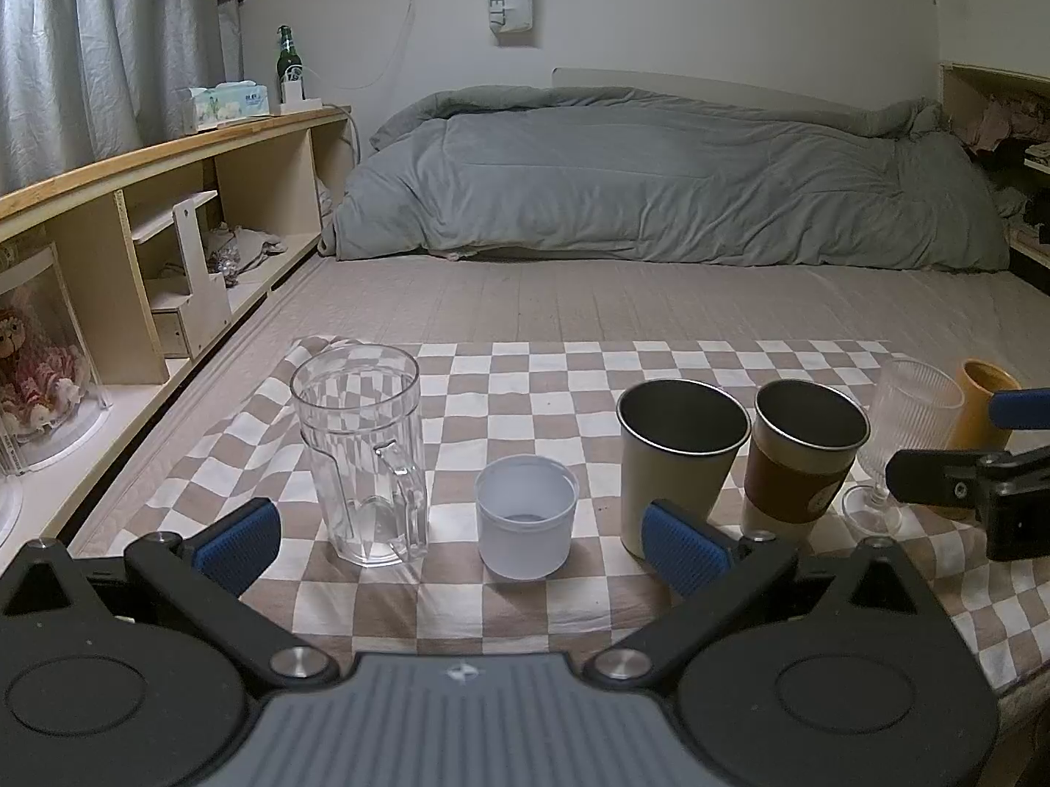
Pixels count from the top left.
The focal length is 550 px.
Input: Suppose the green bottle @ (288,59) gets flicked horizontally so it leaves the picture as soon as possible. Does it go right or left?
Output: left
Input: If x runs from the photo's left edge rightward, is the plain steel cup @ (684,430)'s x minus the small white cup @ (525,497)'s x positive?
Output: yes
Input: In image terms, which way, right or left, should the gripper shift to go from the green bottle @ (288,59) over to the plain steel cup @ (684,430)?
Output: right
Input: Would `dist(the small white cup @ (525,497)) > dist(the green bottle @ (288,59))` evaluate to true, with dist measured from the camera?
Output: no
